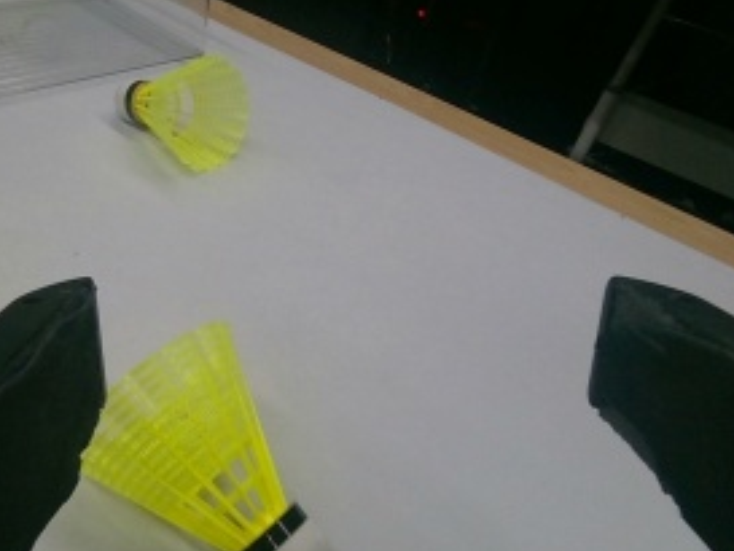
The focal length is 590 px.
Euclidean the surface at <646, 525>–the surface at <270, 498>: 14.9cm
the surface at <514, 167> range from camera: 43.8cm
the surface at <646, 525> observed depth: 23.2cm
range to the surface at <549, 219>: 39.1cm
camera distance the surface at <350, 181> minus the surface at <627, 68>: -117.3cm
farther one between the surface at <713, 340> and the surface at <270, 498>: the surface at <270, 498>
